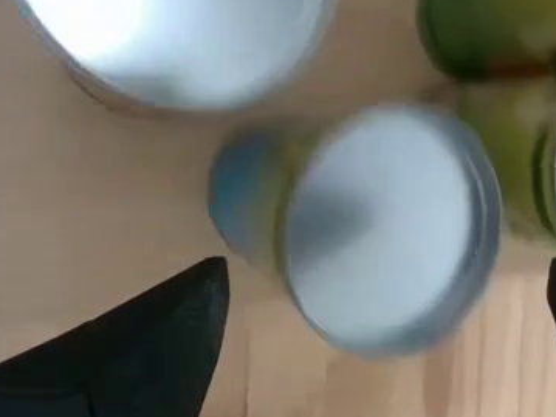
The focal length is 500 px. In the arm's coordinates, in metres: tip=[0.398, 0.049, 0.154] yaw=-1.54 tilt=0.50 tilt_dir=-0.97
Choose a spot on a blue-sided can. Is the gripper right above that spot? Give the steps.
Blue-sided can: at (377, 224)
Where the gripper would land: (340, 247)
Error right in the picture ≈ 0.012 m
Error up in the picture ≈ 0.006 m
Picture right, in the arm's axes = (cos(yaw), sin(yaw)) = (cos(-1.54), sin(-1.54)) = (0.031, -1.000)
Picture up, in the arm's axes = (-sin(yaw), cos(yaw)) = (1.000, 0.031)
Move = error right · picture right + error up · picture up = 0.012 · (0.031, -1.000) + 0.006 · (1.000, 0.031) = (0.006, -0.012) m
New position = tip + move = (0.398, 0.049) + (0.006, -0.012) = (0.404, 0.037) m
Length of the move = √(0.006² + (-0.012)²) = 0.013 m
Lined up (within 0.02 m)? 0.013 < 0.02, so yes
